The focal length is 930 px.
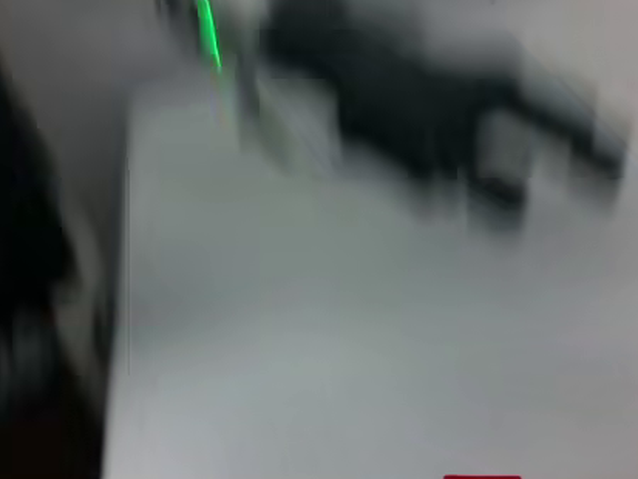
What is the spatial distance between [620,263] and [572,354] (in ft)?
0.200

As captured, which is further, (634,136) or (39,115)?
(39,115)

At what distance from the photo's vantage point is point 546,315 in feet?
1.560

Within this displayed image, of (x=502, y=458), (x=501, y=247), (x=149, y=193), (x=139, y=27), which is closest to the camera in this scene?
(x=502, y=458)

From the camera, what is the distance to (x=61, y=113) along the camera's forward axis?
85.9 cm

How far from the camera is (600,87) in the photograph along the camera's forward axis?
579mm

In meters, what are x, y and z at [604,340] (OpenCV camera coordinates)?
(0.136, 0.049, 0.458)

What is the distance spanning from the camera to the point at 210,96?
683mm

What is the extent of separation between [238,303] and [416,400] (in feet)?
0.415

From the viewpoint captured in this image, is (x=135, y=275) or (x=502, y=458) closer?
(x=502, y=458)

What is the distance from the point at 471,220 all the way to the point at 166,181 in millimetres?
214

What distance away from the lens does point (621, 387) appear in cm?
43.8

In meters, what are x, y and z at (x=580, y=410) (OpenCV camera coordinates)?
(0.119, 0.078, 0.435)

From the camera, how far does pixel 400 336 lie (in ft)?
1.604

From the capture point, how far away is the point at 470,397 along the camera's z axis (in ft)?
1.489

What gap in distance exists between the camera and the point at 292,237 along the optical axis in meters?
0.561

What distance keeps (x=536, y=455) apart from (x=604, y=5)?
335mm

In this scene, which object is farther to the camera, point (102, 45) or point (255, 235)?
point (102, 45)

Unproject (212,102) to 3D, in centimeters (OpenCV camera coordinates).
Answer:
(-7.7, -9.9, 67.6)

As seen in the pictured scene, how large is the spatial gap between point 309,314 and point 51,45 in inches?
17.32

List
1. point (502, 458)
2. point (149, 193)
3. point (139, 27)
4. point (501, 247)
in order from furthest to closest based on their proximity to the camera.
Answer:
point (139, 27)
point (149, 193)
point (501, 247)
point (502, 458)

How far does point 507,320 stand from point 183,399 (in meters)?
0.175

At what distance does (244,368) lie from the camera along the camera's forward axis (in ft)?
1.641
